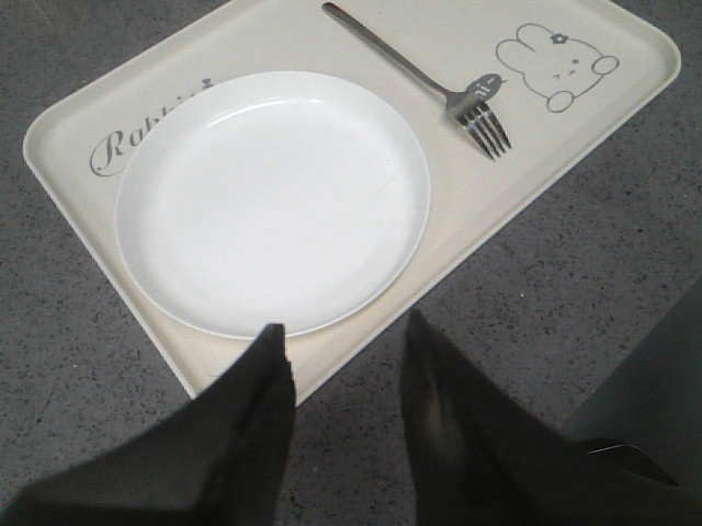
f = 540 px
How far is the spot at pixel column 468, row 316 from me, looking through this camera?
294 millimetres.
What's the 3D distance the spot at pixel column 90, row 407 to the spot at pixel column 468, row 316?
206 millimetres.
Check: the spot at pixel column 382, row 241 nearer than 180 millimetres to camera? True or false?
False.
What's the depth of the spot at pixel column 452, row 238 in this frame?
315 millimetres.
